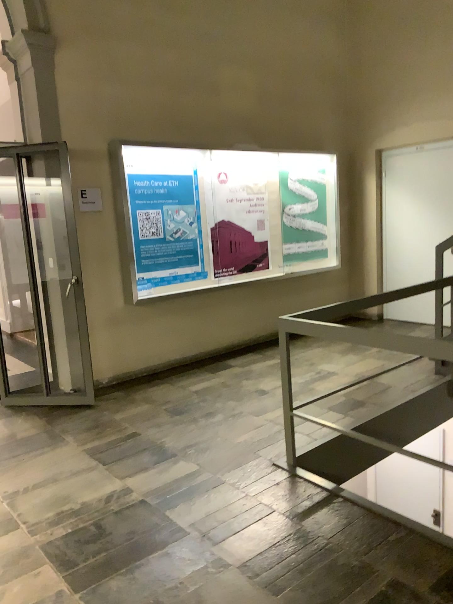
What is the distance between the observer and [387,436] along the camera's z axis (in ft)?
12.1

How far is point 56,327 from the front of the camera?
4465 mm

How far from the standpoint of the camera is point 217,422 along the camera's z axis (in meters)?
3.66

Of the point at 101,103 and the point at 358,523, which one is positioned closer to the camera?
the point at 358,523

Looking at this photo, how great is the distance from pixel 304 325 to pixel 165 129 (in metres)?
2.97

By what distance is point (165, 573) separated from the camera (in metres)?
2.12

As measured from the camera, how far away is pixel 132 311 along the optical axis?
189 inches

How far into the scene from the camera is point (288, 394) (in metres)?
2.88

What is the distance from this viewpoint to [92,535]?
2.39m

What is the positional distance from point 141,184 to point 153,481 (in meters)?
2.82

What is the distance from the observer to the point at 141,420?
12.4ft

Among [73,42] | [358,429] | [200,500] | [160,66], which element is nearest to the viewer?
[200,500]

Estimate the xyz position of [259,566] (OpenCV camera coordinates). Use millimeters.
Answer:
(144, 1146, 2125)

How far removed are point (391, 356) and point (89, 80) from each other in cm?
366

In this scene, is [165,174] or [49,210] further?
[165,174]

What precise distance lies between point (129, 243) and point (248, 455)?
2338 millimetres

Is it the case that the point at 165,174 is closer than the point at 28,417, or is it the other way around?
the point at 28,417

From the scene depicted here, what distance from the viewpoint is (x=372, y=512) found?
95.6 inches

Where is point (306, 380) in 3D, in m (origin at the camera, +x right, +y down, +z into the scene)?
(0.70, 0.73, 4.36)

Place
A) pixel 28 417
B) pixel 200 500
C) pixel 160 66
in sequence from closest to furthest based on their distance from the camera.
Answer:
pixel 200 500 < pixel 28 417 < pixel 160 66

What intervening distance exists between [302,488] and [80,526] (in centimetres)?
116

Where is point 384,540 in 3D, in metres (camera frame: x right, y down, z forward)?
(0.71, 1.09, 2.23)

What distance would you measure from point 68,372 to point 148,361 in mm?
801
